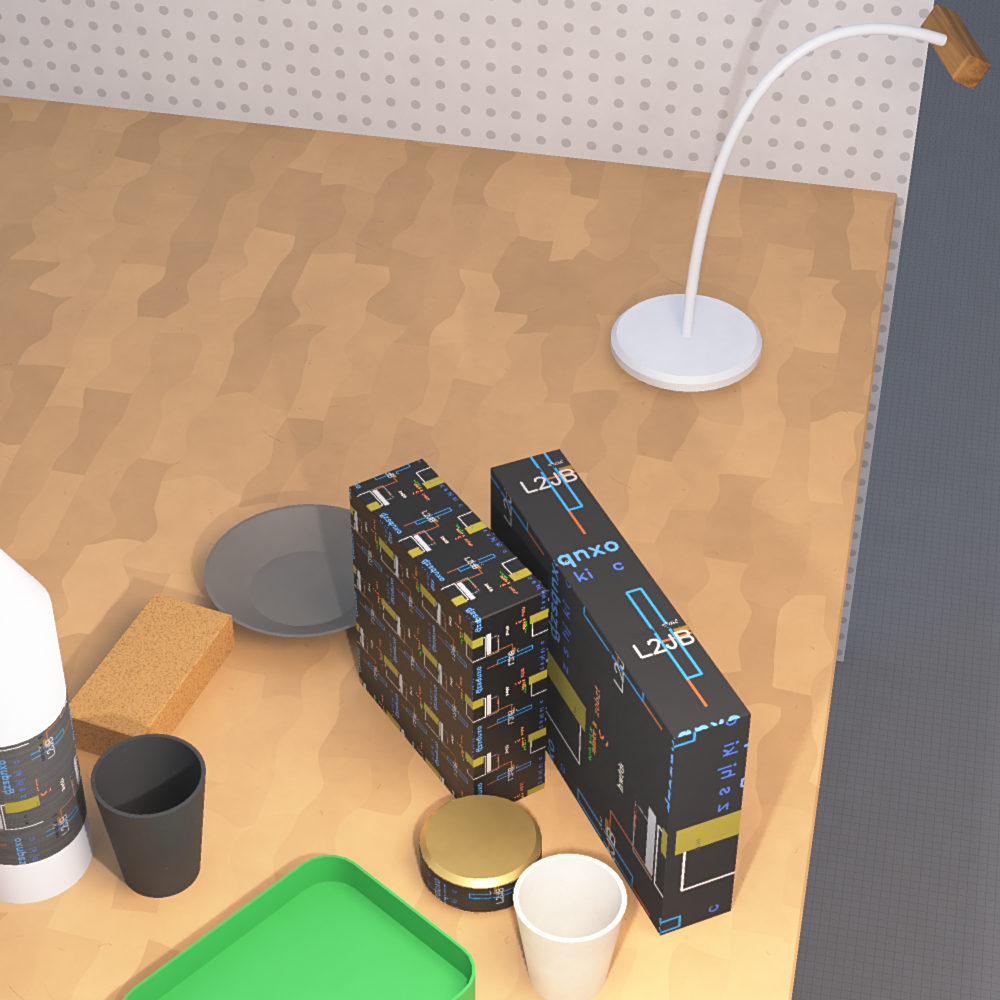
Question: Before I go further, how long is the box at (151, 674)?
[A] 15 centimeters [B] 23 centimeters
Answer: [A]

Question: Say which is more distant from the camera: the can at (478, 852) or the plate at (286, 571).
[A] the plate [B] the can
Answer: [A]

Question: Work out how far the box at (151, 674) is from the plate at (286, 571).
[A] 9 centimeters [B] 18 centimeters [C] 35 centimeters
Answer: [B]

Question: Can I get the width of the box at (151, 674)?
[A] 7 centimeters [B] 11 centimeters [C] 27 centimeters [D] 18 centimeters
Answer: [A]

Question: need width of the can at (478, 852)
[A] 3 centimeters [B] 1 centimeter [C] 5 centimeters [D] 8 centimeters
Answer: [D]

